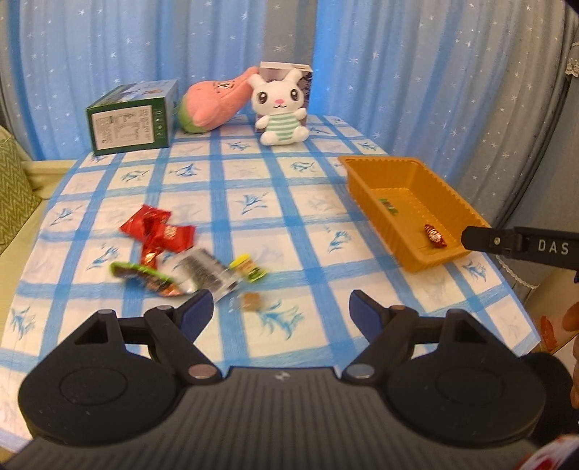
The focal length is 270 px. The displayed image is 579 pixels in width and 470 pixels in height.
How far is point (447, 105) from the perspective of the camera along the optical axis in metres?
0.826

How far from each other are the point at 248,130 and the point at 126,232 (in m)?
0.460

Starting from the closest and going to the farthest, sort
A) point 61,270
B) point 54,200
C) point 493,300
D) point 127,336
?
point 127,336 → point 61,270 → point 493,300 → point 54,200

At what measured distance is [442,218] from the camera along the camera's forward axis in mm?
462

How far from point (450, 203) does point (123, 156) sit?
2.312ft

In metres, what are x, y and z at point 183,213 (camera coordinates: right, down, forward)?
(-0.158, -0.025, 0.413)

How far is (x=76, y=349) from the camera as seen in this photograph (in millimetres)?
56

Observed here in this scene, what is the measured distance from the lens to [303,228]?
0.418m

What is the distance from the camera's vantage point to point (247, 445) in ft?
0.124

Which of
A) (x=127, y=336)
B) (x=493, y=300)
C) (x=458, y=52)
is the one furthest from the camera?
(x=458, y=52)

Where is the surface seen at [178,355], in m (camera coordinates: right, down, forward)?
(-0.029, 0.035, 0.065)

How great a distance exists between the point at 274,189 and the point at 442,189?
0.330 meters

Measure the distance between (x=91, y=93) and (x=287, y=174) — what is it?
2.990 ft

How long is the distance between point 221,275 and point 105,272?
0.167 meters

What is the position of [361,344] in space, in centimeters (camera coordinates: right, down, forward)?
(9.0, 13.1, 27.8)

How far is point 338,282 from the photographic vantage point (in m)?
0.344

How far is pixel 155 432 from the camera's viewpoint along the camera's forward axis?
0.037 metres

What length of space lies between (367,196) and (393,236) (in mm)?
85

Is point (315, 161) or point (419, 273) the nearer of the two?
point (419, 273)

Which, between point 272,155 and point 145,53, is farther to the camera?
point 145,53

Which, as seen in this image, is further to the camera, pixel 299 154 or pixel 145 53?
pixel 145 53

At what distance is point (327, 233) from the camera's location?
0.416 meters

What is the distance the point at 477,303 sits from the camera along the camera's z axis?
1.071 feet
